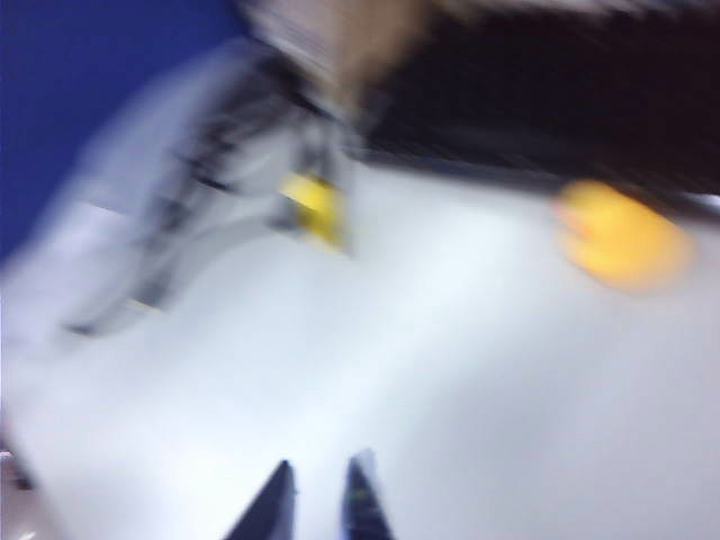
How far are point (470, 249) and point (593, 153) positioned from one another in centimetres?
8.4

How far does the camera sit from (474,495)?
0.23 m

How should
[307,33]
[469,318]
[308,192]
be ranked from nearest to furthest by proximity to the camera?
[469,318] → [308,192] → [307,33]

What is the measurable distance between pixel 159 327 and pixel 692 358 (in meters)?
0.33

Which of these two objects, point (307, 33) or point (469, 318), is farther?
point (307, 33)

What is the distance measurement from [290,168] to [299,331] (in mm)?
154

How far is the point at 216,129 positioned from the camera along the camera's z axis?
45.7 cm

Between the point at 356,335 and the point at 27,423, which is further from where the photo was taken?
the point at 27,423

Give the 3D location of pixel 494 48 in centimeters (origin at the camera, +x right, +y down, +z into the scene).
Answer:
(8.7, -15.0, 35.1)

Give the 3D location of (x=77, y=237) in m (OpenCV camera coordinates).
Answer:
(-0.260, -0.027, 0.462)

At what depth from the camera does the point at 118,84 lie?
49.1 cm

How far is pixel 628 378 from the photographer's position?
0.24 m

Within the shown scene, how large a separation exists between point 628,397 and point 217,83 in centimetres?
44.4

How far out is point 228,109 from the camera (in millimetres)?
468

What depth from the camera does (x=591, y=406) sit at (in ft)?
0.78

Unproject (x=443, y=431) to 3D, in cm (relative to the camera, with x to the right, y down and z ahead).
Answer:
(3.9, 8.1, 25.5)

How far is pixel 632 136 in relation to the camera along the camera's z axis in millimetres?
265

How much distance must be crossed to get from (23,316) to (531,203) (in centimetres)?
41.4

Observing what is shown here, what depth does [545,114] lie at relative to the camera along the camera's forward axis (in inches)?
11.84

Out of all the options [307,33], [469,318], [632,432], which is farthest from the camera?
[307,33]

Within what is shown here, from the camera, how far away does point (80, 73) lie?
46.7 centimetres

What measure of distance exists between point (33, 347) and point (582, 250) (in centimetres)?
40.6

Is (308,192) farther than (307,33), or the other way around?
(307,33)
